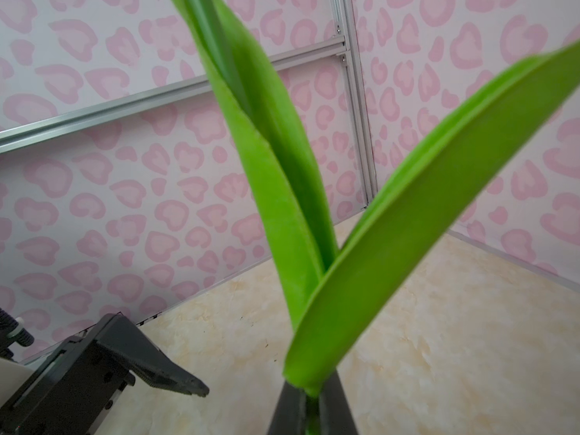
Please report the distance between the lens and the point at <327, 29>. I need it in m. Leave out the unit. 0.629
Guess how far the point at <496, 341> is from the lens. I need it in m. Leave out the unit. 0.325
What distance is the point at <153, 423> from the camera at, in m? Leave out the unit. 0.391
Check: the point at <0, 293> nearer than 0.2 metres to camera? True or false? false
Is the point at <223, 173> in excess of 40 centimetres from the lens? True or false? true
